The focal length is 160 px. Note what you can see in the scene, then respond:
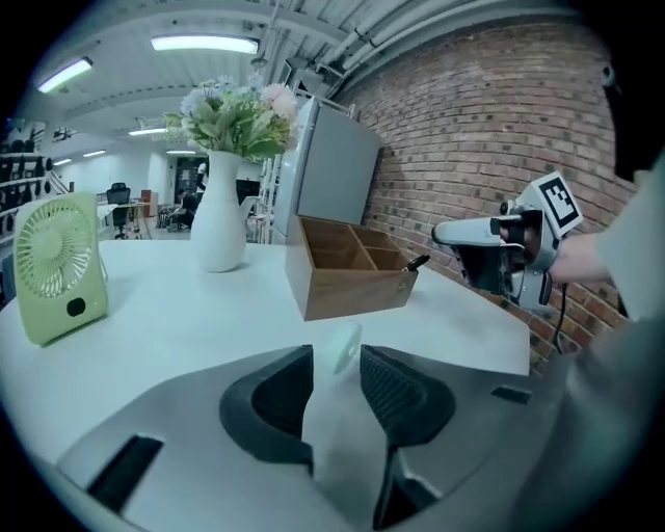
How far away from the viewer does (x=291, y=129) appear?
19.6 cm

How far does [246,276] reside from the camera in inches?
10.06

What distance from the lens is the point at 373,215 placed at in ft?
3.63

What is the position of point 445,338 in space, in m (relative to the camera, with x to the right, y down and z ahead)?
(0.173, 0.110, 0.206)

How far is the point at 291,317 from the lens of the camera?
19.2 centimetres

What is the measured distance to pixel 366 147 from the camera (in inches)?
34.72

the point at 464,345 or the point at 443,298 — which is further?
the point at 443,298

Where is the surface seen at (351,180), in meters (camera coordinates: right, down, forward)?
(0.108, -0.578, 0.945)

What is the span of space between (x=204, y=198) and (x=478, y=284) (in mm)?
430

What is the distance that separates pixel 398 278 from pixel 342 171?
0.91 metres

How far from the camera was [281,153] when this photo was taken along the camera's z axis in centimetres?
24.4

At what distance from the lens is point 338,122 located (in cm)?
73.3

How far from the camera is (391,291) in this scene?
236 millimetres

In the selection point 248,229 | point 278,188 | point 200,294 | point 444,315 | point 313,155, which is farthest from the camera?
point 248,229

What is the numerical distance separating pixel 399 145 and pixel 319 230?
42.09 inches

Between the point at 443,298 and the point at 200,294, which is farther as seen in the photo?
the point at 443,298

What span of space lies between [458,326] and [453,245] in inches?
7.10

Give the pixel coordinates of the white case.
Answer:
(345,341)
